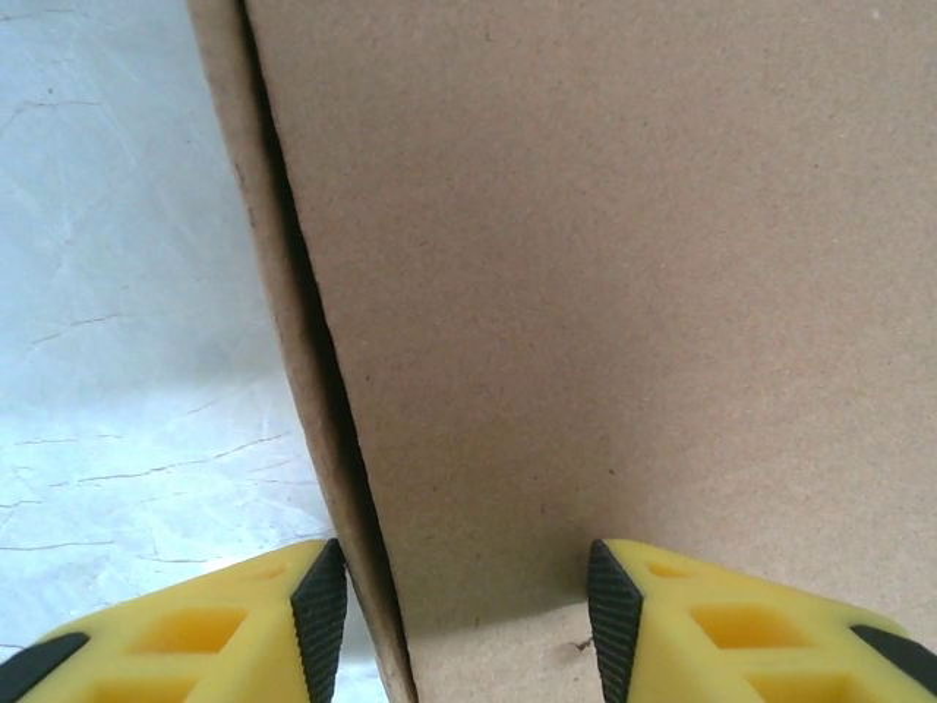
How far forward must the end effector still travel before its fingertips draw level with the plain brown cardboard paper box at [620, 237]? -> Measured along the approach axis, the fingertips are short of the plain brown cardboard paper box at [620, 237] by 0.9 inches.
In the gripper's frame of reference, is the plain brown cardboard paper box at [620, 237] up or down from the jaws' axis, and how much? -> The up/down offset of the plain brown cardboard paper box at [620, 237] from the tool axis, in the gripper's frame, is 1.9 inches up.
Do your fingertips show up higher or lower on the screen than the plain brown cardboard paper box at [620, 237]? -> The fingertips are lower in the image.
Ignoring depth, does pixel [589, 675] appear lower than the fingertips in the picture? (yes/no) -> Yes.
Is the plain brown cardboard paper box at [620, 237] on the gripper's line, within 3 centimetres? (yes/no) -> No.
